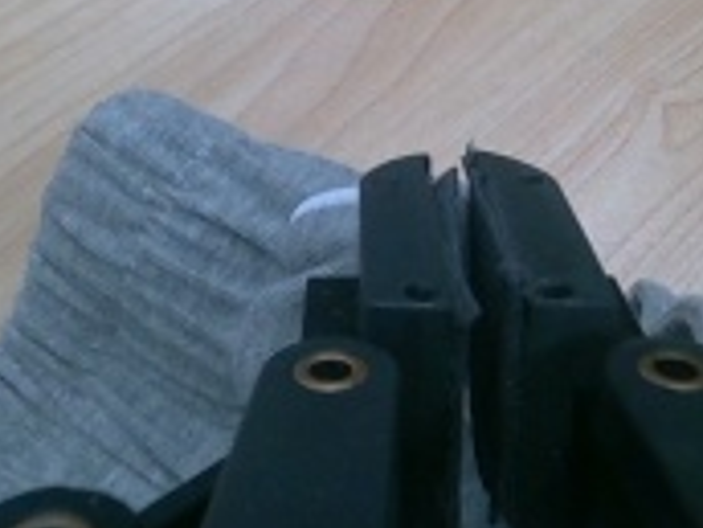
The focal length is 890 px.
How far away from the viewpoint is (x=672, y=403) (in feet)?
0.227

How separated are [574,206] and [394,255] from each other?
120 millimetres

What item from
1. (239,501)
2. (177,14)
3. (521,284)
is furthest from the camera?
(177,14)

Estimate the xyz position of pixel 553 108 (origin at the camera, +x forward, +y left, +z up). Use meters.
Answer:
(0.212, -0.049, 0.038)

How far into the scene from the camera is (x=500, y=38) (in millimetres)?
222

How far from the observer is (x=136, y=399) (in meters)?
0.170

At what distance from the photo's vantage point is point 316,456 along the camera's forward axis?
0.064m

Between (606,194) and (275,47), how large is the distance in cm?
8.8

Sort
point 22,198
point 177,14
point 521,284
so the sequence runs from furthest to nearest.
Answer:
point 177,14, point 22,198, point 521,284

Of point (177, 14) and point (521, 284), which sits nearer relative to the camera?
point (521, 284)

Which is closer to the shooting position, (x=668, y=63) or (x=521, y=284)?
(x=521, y=284)

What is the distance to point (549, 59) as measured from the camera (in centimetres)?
21.9

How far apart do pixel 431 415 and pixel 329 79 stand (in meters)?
0.144

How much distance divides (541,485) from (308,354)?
1.01 inches

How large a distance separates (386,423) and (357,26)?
0.561 ft

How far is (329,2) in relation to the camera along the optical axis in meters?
0.225

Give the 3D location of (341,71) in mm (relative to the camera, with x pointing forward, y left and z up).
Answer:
(216, 3, 48)

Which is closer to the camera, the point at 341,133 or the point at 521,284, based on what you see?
the point at 521,284

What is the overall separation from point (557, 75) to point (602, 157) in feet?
0.083

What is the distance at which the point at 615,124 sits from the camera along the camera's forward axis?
0.210m

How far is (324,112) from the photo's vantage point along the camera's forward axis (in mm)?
211

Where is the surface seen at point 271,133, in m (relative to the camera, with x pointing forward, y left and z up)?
(0.208, 0.019, 0.031)

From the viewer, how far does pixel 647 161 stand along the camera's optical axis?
20.6 centimetres
